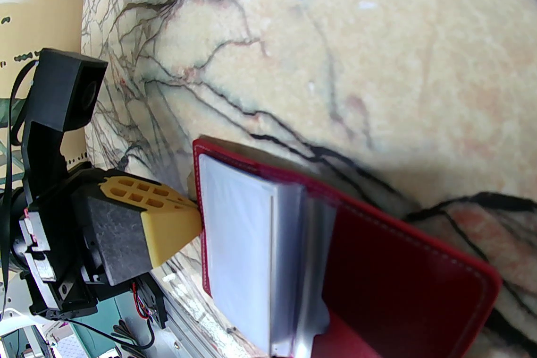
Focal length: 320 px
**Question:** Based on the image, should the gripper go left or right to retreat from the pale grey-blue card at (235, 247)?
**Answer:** right

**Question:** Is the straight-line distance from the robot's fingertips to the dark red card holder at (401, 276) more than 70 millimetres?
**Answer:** no

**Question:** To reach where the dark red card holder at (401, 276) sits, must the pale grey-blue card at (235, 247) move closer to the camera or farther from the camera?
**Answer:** closer

